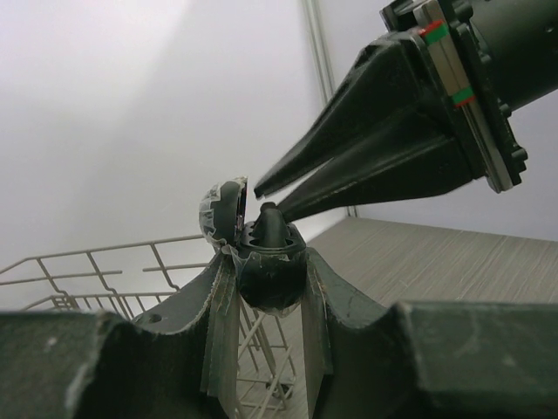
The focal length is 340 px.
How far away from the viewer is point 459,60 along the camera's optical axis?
11.6 cm

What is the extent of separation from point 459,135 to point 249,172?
697 mm

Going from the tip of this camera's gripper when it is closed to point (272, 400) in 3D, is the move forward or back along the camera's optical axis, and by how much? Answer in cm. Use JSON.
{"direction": "forward", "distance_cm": 29.3}

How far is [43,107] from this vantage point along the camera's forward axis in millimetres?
541

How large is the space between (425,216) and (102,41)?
0.780m

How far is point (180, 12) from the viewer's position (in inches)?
26.15

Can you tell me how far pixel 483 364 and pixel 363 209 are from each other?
997mm

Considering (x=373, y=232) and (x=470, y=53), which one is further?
(x=373, y=232)

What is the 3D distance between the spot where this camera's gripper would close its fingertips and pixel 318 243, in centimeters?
73.6

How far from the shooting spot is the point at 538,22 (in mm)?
123

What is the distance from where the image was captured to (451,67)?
0.116m

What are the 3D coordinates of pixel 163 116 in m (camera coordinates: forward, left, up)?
(0.664, 0.227, 0.185)

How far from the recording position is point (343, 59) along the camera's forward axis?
2.839 ft

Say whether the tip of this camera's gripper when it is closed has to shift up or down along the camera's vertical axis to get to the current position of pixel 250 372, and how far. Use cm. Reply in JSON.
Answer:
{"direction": "down", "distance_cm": 22.0}

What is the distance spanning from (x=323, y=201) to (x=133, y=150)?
1.909 feet

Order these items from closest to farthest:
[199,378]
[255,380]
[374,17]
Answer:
[199,378] → [255,380] → [374,17]

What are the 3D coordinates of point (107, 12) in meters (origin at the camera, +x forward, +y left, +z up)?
(0.584, 0.297, 0.342)

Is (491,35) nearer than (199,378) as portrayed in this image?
No

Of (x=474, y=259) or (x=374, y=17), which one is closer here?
(x=474, y=259)

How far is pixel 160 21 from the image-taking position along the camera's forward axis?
2.106 ft

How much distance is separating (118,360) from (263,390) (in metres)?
0.484

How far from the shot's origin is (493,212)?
0.721 m

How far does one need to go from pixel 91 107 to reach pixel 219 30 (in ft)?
1.027

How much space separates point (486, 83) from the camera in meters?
0.116

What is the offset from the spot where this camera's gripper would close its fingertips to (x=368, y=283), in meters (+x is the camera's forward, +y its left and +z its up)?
(0.499, -0.171, -0.118)

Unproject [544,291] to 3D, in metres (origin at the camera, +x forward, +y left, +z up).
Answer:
(0.510, -0.399, -0.120)

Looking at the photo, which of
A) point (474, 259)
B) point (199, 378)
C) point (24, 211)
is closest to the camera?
point (199, 378)
